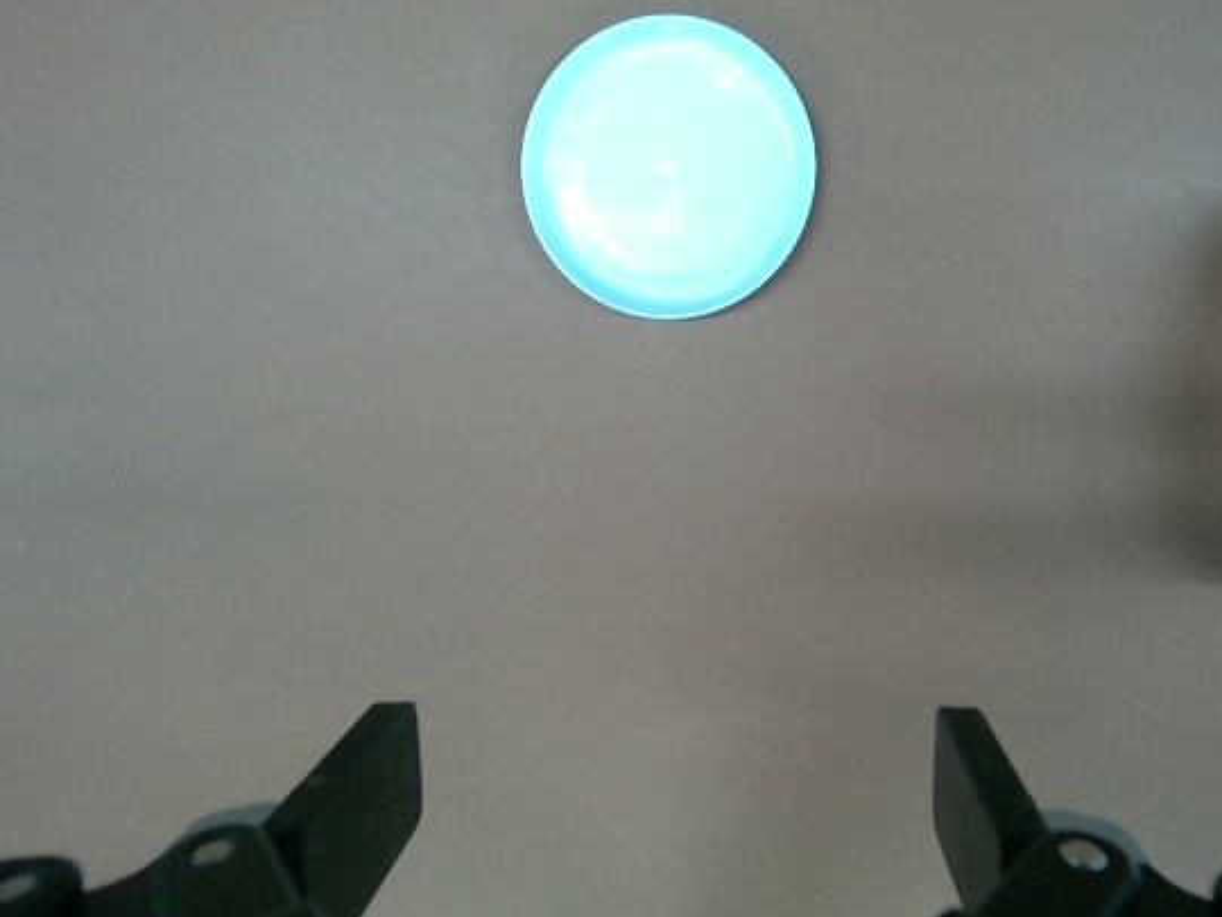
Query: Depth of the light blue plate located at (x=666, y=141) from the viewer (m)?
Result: 0.555 m or so.
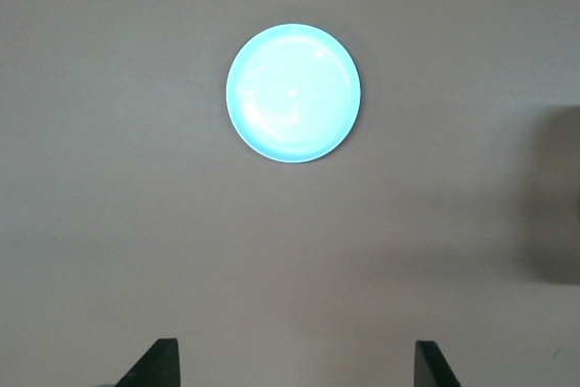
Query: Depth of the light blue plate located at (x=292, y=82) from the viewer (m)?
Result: 0.557 m or so.
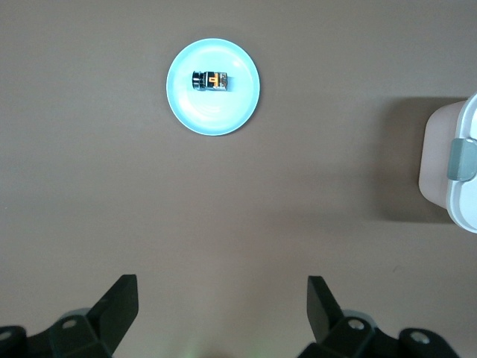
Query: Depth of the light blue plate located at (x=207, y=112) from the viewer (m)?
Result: 0.588 m or so.
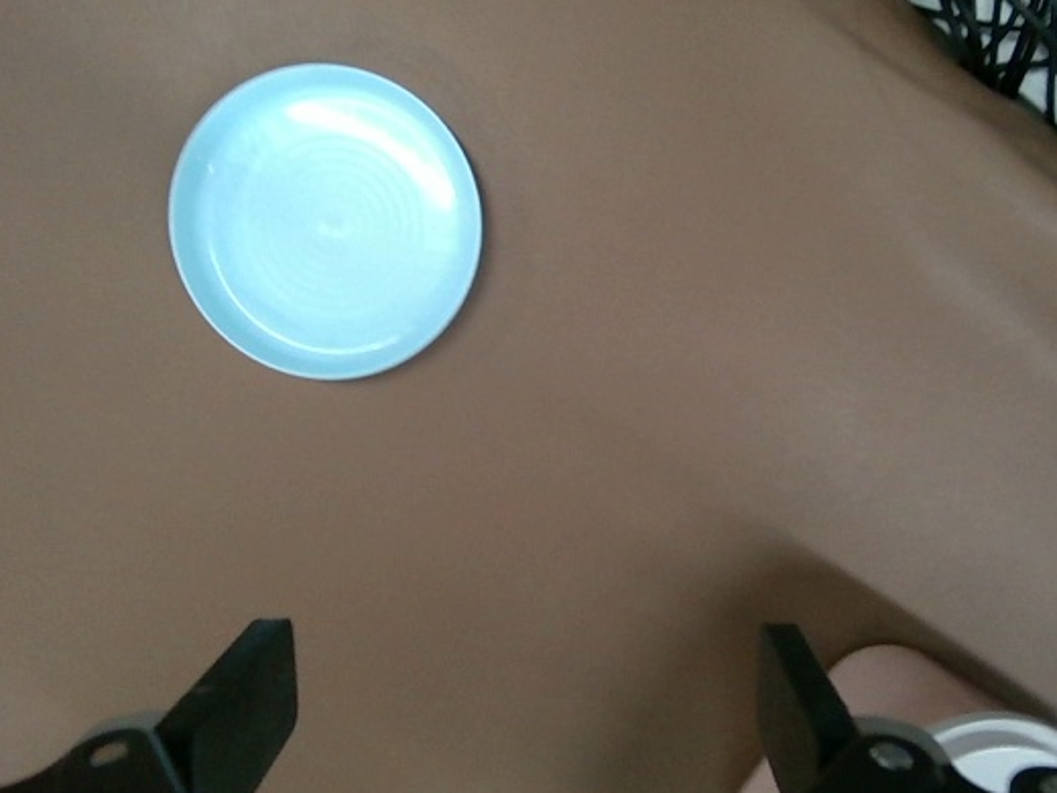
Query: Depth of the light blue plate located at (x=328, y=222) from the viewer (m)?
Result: 0.480 m or so.
